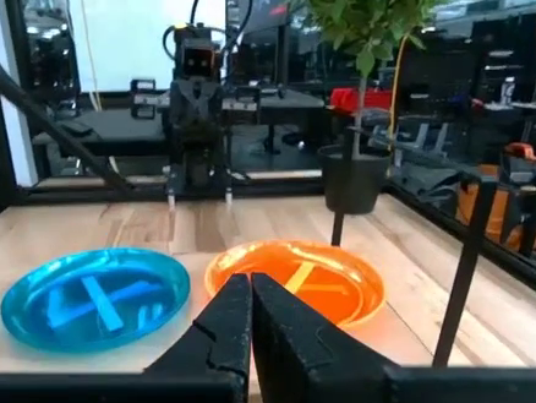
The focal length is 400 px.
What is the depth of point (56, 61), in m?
3.112
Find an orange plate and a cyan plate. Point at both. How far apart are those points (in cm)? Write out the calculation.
Orange plate: pixel (321, 273), depth ~ 38.6 cm
Cyan plate: pixel (100, 295), depth ~ 35.8 cm
Difference across the image ~ 20.5 cm
Depth difference = 38.6 - 35.8 = 2.8 cm
Total distance = sqrt(difference across the image**2 + depth difference**2) = sqrt(20.5**2 + 2.8**2) = 20.7 cm
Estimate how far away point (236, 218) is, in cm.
66.3
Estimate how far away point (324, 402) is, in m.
0.054
